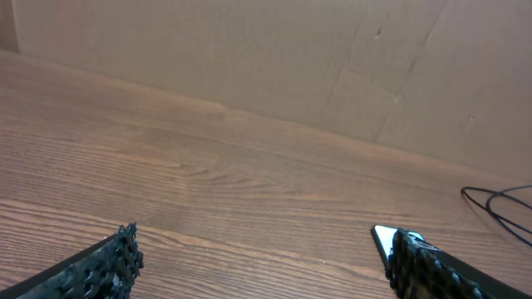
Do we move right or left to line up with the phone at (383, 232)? Right
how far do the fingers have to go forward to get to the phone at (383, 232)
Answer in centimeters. ~20.7 centimeters
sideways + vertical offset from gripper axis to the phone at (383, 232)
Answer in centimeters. Right 15.8 centimeters, then down 18.8 centimeters
